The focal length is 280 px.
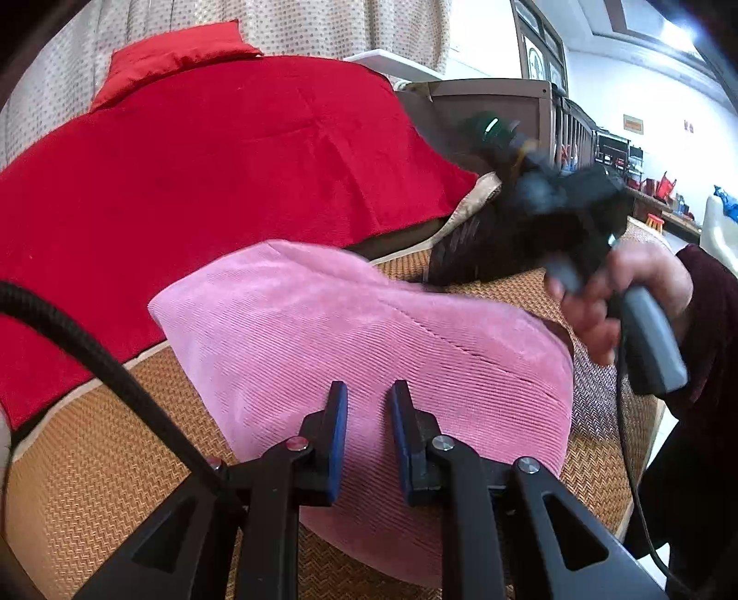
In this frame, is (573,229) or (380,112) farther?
(380,112)

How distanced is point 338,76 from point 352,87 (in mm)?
49

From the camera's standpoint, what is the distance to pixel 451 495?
0.060m

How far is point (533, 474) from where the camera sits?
6.3 centimetres

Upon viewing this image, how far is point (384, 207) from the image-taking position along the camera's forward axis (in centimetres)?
50.6

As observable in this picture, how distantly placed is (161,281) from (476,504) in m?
0.437

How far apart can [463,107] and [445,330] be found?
930 millimetres

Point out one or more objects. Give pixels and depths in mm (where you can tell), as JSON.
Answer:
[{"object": "pink ribbed garment", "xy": [369, 346], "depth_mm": 147}, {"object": "red blanket", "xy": [207, 161], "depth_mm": 367}, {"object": "woven mat", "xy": [92, 461]}, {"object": "black cable", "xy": [92, 350]}]

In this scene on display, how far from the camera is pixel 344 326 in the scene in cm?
15.7

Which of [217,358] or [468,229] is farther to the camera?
[217,358]

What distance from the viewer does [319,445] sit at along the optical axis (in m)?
0.084

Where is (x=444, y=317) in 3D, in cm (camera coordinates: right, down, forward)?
(4.3, 0.1, 15.4)

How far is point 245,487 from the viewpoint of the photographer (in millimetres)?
65

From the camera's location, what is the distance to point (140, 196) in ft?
1.028

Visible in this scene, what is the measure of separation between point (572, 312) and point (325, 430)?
125 millimetres

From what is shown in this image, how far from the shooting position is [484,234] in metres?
0.108

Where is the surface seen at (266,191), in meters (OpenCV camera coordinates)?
(-0.162, -0.204, 0.409)

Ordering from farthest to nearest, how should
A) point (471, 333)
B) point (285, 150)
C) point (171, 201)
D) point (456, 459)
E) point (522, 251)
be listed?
point (285, 150) → point (171, 201) → point (471, 333) → point (522, 251) → point (456, 459)
